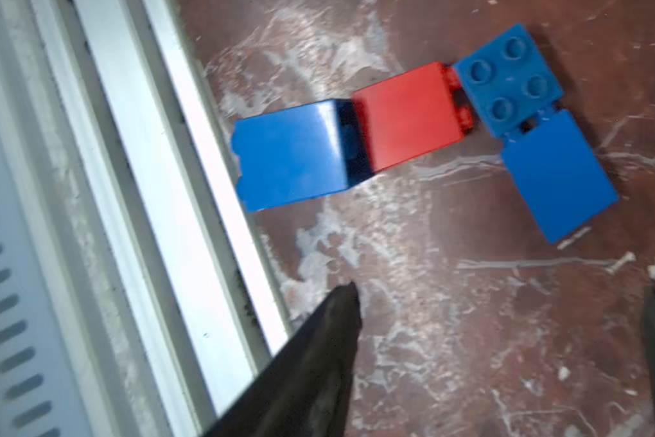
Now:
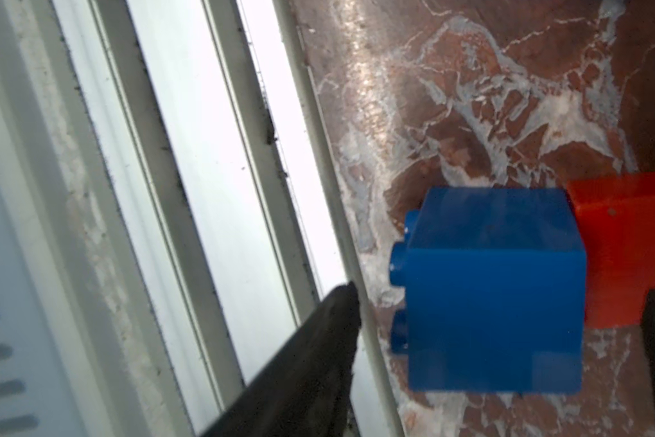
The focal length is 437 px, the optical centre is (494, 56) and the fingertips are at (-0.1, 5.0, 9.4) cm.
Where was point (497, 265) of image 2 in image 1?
[285, 118]
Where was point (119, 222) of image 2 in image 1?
[87, 188]
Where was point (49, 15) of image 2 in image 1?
[46, 64]
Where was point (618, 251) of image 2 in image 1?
[378, 117]
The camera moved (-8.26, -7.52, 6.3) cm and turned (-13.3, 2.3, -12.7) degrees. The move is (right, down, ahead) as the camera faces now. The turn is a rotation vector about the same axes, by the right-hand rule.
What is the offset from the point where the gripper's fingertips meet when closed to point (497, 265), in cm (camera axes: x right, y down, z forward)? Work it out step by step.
Same point in image 1: (285, 118)
Lens distortion: small
With the camera's turn undone = (285, 118) rotated by (13.3, -2.3, 12.7) degrees = (264, -34)
Parallax in y = -34 - 265 = -299 px
Pixels from centre = -34 - 56 = -90 px
Depth = (focal length * move down - pixels from centre * move ahead) / parallax = (437 * (-7.52) - (-90) * 6.3) / (-299) = (-3286.24 - (-567)) / (-299) = -2719.24 / (-299) = 9.1 cm
Right of the camera ≈ 0.1 cm
Down from the camera ≈ 4.1 cm
Offset = (right, down, depth) - fingertips = (0.1, 4.1, 9.1) - (-0.1, 5.0, 9.4) = (0.2, -0.9, -0.3) cm
Between the fingers? maybe
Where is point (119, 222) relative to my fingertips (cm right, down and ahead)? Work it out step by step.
Same point in image 1: (87, 188)
Lens distortion: small
With the camera's turn undone = (87, 188) rotated by (13.3, -2.3, 12.7) degrees = (53, -8)
Parallax in y = -8 - 222 = -230 px
Pixels from centre = -8 - 56 = -64 px
Depth = (focal length * move down - pixels from centre * move ahead) / parallax = (437 * (-7.52) - (-64) * 6.3) / (-230) = (-3286.24 - (-403.2)) / (-230) = -2883.04 / (-230) = 12.5 cm
Right of the camera ≈ -10.7 cm
Down from the camera ≈ 4.5 cm
Offset = (right, down, depth) - fingertips = (-10.7, 4.5, 12.5) - (-0.1, 5.0, 9.4) = (-10.6, -0.5, 3.1) cm
Between the fingers? no
